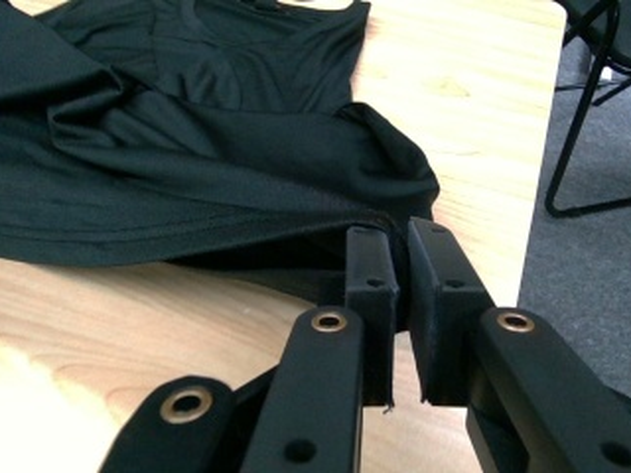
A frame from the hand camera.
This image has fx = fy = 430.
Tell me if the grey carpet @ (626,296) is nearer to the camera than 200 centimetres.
yes

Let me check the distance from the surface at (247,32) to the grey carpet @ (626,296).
roughly 103.2 centimetres

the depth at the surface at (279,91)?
It's roughly 32.8 centimetres from the lens.

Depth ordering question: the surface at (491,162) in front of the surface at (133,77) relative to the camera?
yes

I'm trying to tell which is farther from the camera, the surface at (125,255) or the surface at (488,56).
The surface at (488,56) is more distant.

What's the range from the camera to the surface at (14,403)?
Estimated at 20.5 centimetres.

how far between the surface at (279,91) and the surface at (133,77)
I'd say 11.0 centimetres.

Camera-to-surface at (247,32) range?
Estimated at 37.8 centimetres.

